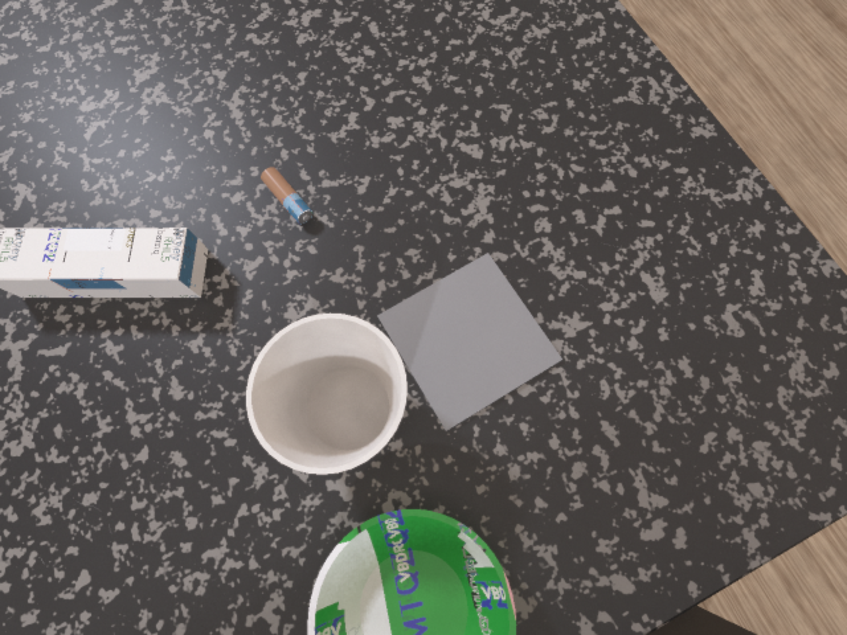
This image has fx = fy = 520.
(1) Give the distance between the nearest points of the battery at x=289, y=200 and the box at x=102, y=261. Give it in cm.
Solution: 7 centimetres
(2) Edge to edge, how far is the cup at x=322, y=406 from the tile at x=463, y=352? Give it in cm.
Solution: 2 centimetres
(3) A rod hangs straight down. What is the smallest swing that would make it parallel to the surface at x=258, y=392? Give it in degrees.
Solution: 11°
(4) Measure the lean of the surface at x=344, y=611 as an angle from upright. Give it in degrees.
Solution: 45°
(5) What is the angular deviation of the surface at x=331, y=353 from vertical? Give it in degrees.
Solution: 10°
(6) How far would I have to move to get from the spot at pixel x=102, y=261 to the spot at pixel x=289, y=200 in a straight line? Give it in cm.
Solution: 13 centimetres
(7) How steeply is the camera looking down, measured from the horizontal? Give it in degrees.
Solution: 72°
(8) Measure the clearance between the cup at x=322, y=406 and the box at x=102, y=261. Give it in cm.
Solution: 10 centimetres
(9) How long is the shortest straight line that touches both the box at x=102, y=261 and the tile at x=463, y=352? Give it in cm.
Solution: 13 centimetres
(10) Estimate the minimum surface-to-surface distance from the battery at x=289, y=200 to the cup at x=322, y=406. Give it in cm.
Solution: 11 centimetres
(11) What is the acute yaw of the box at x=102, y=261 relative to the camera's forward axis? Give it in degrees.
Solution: 85°
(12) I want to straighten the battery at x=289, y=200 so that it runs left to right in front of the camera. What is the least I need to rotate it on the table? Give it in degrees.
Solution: 51°
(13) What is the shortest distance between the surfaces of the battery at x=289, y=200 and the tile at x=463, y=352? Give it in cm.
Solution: 10 centimetres
